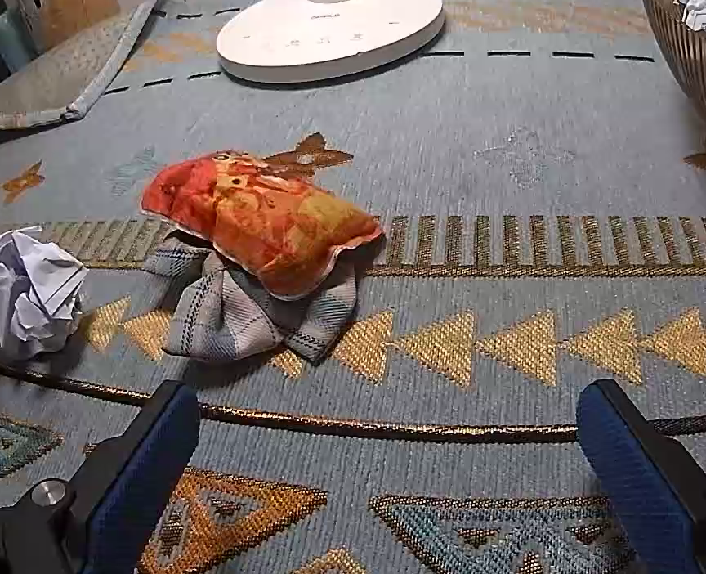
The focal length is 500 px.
### Tell me the distance between the camera and the spot at x=538, y=366. Measure in metres.
0.147

### The spot at x=459, y=477 or the spot at x=100, y=38, farther from camera?
spot at x=100, y=38

### Depth estimate for the spot at x=414, y=134, please. Measure in metres.
0.230

### From where the camera stands, is the spot at x=150, y=118 or the spot at x=424, y=312 closer?
spot at x=424, y=312

### Give an estimate of the distance between the spot at x=150, y=118 and the spot at x=100, y=38. Measure in metres.
0.153

### distance camera the spot at x=543, y=237
Measure in metres.
0.178

### From the spot at x=414, y=134, how far is the spot at x=459, y=477 in metres?
0.160

